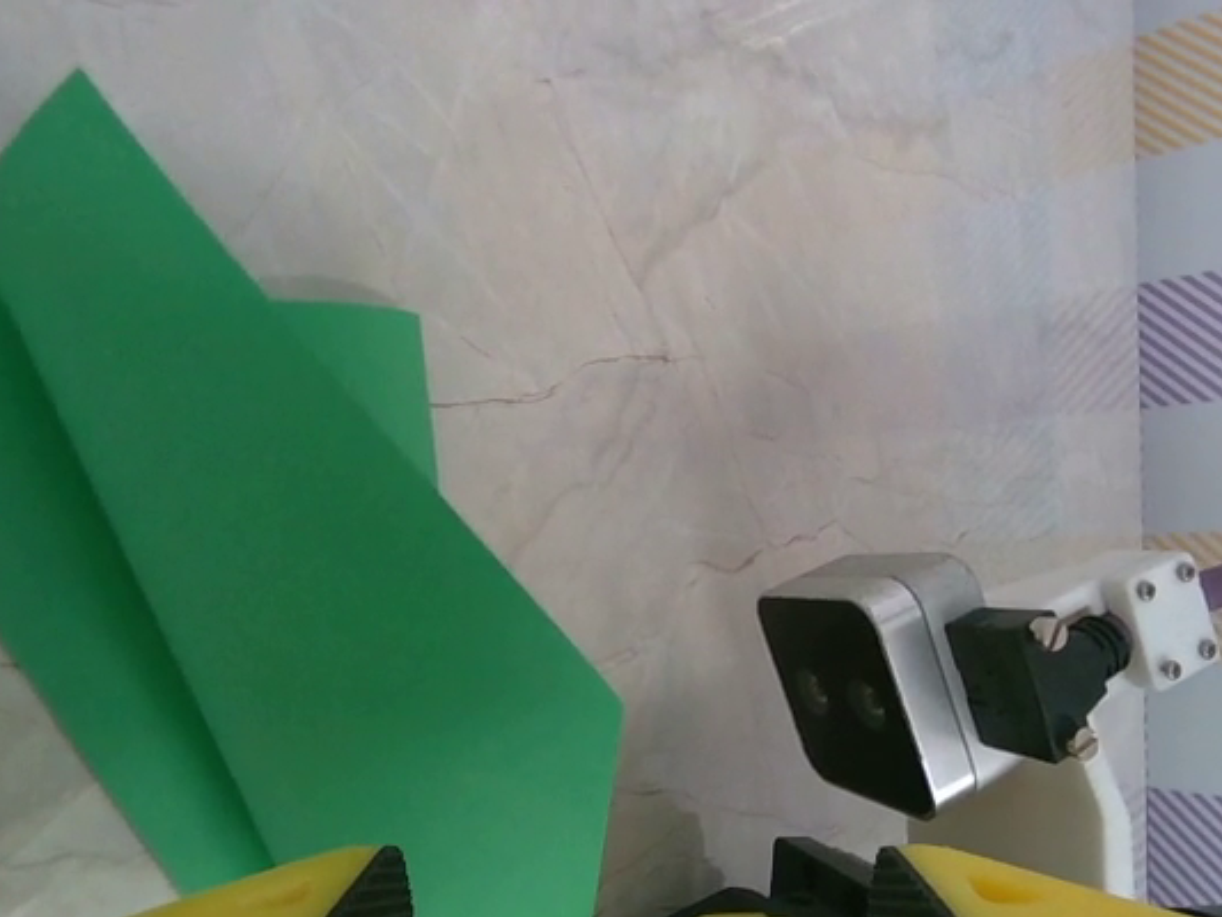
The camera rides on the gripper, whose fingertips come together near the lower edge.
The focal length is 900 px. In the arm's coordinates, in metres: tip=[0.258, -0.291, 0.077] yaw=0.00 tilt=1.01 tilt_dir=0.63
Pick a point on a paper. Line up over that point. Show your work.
Paper: pixel (301, 665)
Going straight down, the gripper lands at: (398, 837)
Offset right in the picture: about -0.012 m
Offset up in the picture: about 0.023 m
Picture right, in the arm's axes = (cos(yaw), sin(yaw)) = (cos(0.00), sin(0.00)) = (1.000, 0.000)
Picture up, in the arm's axes = (-sin(yaw), cos(yaw)) = (0.000, 1.000)
Move = offset right * picture right + offset up * picture up = -0.012 * (1.000, 0.000) + 0.023 * (0.000, 1.000) = (-0.012, 0.023) m
Goal = tip + move = (0.258, -0.291) + (-0.012, 0.023) = (0.246, -0.268) m
Distance to move = sqrt((-0.012)^2 + 0.023^2) = 0.026 m
Lined up before the move (within 0.02 m)? 0.026 >= 0.02, so no
